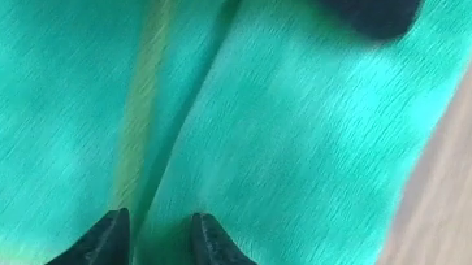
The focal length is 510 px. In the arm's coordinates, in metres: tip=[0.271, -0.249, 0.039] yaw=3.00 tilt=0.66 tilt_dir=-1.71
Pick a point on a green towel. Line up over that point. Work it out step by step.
Green towel: pixel (7, 53)
Spot straight below the gripper: (159, 214)
Error right in the picture ≈ -0.046 m
Error up in the picture ≈ 0.048 m
Picture right, in the arm's axes = (cos(yaw), sin(yaw)) = (cos(3.00), sin(3.00)) = (-0.990, 0.141)
Picture up, in the arm's axes = (-sin(yaw), cos(yaw)) = (-0.141, -0.990)
Move = error right * picture right + error up * picture up = -0.046 * (-0.990, 0.141) + 0.048 * (-0.141, -0.990) = (0.039, -0.054) m
Target = tip + move = (0.271, -0.249) + (0.039, -0.054) = (0.310, -0.303) m
Length of the move = sqrt(0.039^2 + (-0.054)^2) = 0.067 m
Lined up to begin with (within 0.02 m)? 0.067 >= 0.02, so no
